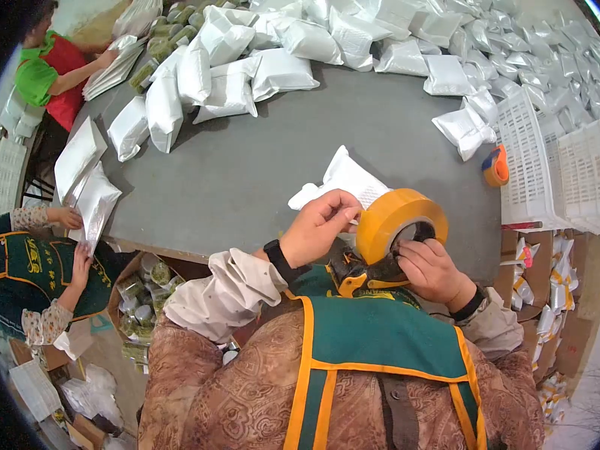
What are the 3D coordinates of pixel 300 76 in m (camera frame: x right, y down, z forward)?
(-0.009, -0.425, 0.559)

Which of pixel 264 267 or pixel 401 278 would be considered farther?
pixel 401 278

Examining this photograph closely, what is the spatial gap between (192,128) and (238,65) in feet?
0.786

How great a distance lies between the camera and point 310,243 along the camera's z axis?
298 mm

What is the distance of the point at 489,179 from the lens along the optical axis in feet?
1.947

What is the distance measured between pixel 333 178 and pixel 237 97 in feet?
1.146

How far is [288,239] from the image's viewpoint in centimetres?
30.2

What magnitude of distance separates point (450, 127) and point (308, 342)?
0.765 metres

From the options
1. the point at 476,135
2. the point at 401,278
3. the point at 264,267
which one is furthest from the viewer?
the point at 476,135

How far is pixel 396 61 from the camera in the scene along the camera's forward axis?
0.567 m

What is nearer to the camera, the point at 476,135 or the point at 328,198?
the point at 328,198

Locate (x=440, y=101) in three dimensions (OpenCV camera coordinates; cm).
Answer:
(49.7, -45.3, 62.6)

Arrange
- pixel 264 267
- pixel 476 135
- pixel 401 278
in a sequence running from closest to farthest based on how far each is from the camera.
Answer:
pixel 264 267, pixel 401 278, pixel 476 135

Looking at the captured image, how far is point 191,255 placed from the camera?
2.010ft

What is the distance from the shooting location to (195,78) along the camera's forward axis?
0.457m

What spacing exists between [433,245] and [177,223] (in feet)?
2.054

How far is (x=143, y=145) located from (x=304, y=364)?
0.798 m

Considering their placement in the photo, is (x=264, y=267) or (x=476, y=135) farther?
(x=476, y=135)

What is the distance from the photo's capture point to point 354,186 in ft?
1.719

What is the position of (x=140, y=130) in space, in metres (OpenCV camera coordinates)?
(-0.520, -0.299, 0.563)

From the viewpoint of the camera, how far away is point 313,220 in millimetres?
295

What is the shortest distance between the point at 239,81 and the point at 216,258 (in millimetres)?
505

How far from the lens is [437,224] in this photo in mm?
301
